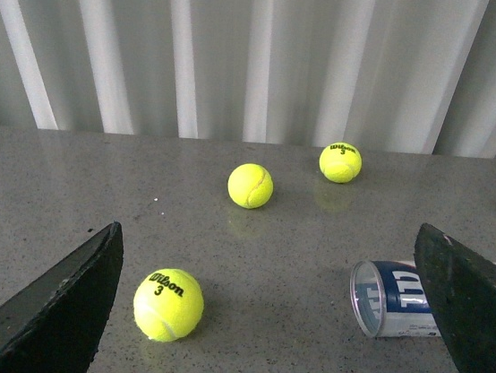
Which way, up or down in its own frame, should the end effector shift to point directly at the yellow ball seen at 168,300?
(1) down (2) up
(1)
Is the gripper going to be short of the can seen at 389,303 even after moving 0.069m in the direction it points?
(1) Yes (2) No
(1)
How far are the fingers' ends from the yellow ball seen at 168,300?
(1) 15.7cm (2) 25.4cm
(2)
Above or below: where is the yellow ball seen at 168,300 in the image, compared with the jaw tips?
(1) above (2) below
(2)
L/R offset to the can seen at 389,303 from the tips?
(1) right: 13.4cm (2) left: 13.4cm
(1)
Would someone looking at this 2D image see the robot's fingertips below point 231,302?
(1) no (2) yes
(1)
